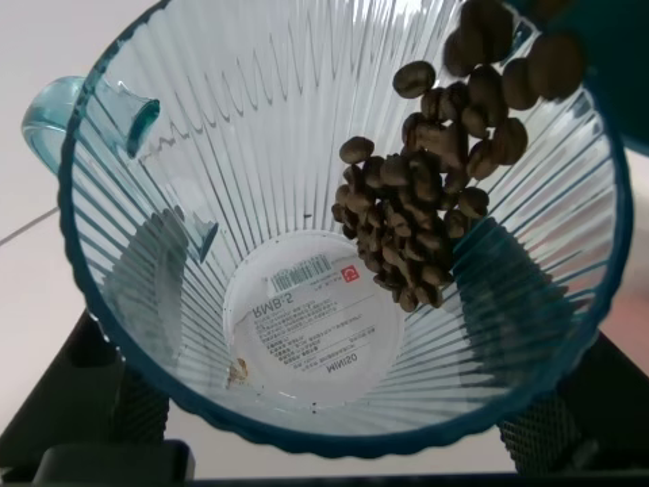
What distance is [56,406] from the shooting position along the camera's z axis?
0.222 ft

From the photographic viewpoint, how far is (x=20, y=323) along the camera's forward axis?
13.15 inches

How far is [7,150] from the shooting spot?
339mm

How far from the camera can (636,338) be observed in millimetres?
316

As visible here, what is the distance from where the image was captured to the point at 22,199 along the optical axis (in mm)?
339

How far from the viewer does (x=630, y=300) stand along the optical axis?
32.2cm

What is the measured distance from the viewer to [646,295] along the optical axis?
31.7cm

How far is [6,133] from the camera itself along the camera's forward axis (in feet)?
1.113

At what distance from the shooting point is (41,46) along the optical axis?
1.124 ft
